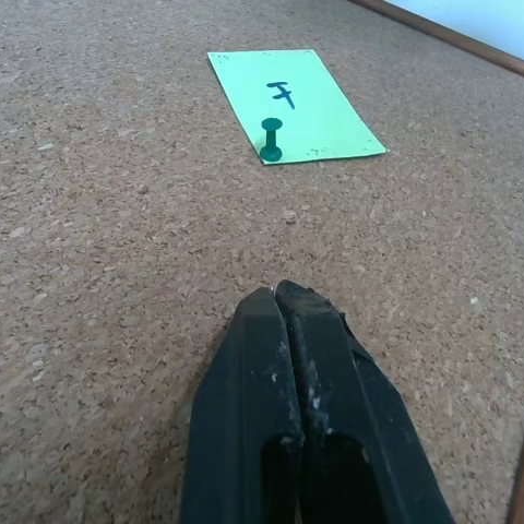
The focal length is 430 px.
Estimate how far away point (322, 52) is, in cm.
21.0
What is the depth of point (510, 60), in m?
0.245
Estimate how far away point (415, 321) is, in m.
0.112
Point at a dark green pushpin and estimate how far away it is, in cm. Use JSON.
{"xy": [271, 141], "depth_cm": 14.4}
